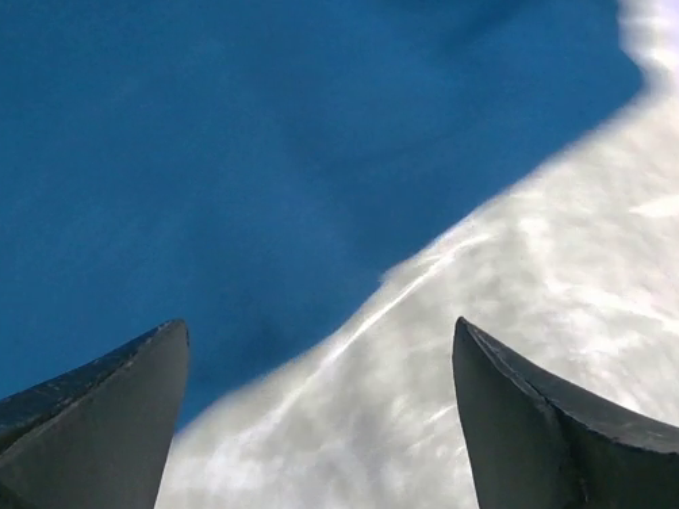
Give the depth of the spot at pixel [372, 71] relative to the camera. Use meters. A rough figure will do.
0.23 meters
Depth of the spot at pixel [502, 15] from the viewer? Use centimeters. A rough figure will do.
25 centimeters
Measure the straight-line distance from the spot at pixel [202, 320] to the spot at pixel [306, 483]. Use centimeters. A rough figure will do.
10 centimeters
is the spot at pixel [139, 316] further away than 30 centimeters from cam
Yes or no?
No
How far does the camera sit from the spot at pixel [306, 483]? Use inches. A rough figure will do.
10 inches
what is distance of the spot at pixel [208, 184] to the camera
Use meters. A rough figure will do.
0.22 meters
